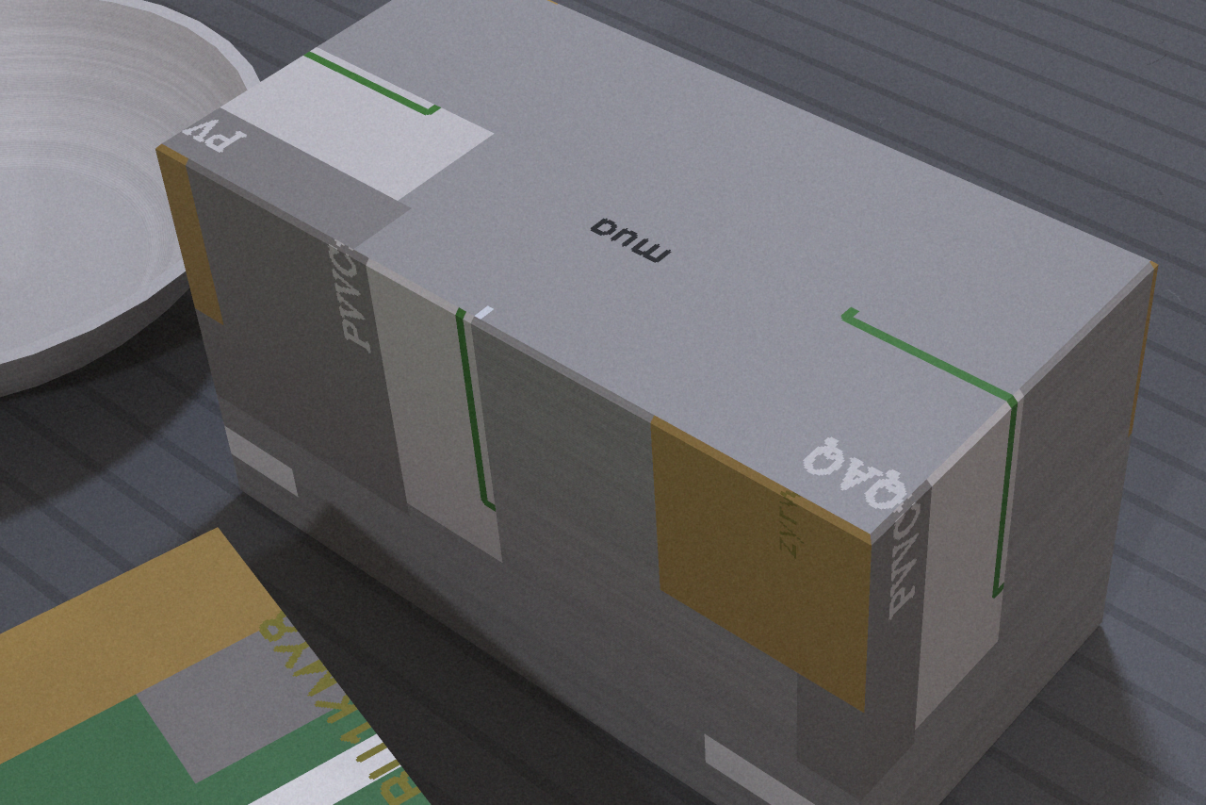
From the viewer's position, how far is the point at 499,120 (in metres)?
0.32

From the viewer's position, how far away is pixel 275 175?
308 millimetres

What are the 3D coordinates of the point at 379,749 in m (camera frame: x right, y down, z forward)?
(-0.030, 0.046, 0.279)

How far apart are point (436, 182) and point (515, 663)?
7.8 cm

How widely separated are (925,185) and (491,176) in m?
0.06

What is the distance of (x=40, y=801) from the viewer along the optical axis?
0.905ft

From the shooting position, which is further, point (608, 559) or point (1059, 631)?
point (1059, 631)

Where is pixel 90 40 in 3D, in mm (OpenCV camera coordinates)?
(-105, -74, 433)

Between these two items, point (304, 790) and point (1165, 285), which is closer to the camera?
point (304, 790)

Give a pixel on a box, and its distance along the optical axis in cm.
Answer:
(668,390), 26.9 cm

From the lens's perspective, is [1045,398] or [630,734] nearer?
[1045,398]

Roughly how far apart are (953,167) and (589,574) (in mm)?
160

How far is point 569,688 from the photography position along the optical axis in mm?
323

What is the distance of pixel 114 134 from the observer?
430 millimetres

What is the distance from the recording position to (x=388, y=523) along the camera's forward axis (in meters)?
0.33

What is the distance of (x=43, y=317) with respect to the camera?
15.66 inches

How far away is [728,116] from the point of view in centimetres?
31.2
